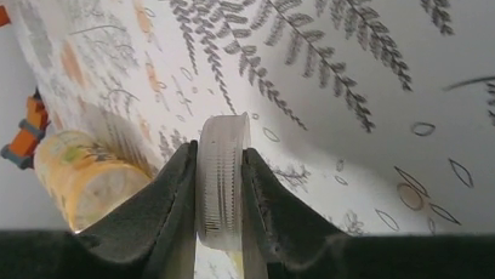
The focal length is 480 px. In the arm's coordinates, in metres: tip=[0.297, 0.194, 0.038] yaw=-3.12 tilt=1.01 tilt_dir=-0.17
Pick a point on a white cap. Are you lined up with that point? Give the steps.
White cap: pixel (225, 195)
Spot straight below the gripper: (282, 125)
Offset right in the image ≈ 0.017 m (as if seen from straight overhead; perspective puts the point's pixel left of the landing spot)
Offset up in the image ≈ 0.004 m
Image right, in the arm's axes = (cos(yaw), sin(yaw)) = (cos(-3.12), sin(-3.12)) = (-1.000, -0.022)
Image up, in the arm's axes = (-sin(yaw), cos(yaw)) = (0.022, -1.000)
Move = offset right × image right + offset up × image up = 0.017 × (-1.000, -0.022) + 0.004 × (0.022, -1.000) = (-0.017, -0.004) m
New position = tip + move = (0.297, 0.194) + (-0.017, -0.004) = (0.280, 0.190) m
Length of the move = √((-0.017)² + (-0.004)²) = 0.017 m
Lined up (within 0.02 m)? 0.017 < 0.02, so yes
